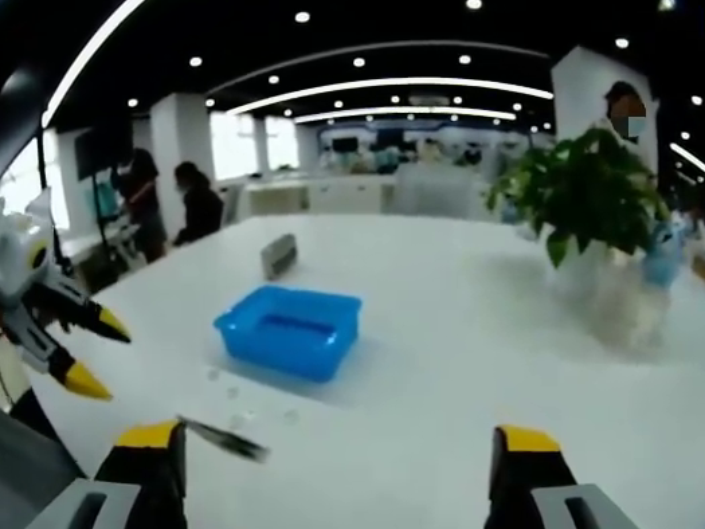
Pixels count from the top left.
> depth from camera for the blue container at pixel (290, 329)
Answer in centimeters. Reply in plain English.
Along the camera's viewing axis, the blue container at pixel (290, 329) is 40.3 cm out.
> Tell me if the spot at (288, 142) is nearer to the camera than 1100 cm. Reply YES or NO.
YES
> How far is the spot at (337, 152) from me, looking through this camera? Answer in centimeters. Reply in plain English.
The camera sees the spot at (337, 152) at a depth of 546.6 cm.
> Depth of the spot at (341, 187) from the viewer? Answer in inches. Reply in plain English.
The spot at (341, 187) is at a depth of 111.9 in.
